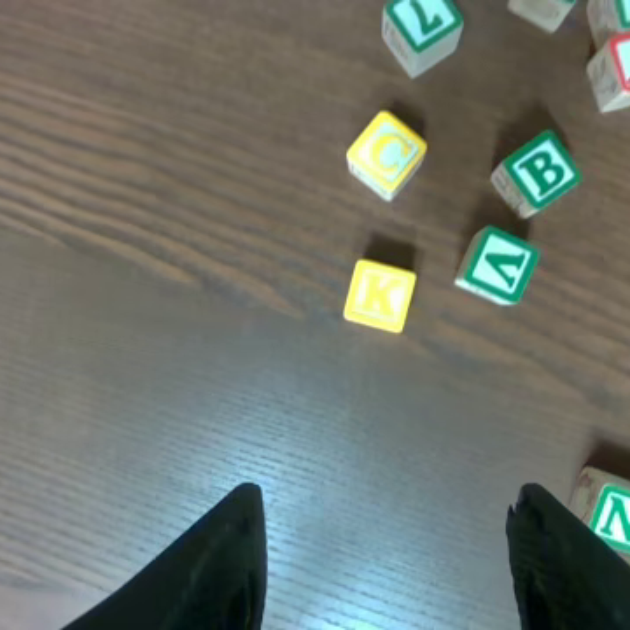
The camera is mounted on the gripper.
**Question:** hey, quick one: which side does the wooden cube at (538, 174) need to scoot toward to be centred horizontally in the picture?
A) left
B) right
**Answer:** A

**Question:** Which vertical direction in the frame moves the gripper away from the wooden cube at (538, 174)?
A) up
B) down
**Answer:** B

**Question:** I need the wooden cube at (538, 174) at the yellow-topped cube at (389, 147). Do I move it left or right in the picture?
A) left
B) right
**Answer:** A

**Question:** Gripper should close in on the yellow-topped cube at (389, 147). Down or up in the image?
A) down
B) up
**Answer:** B

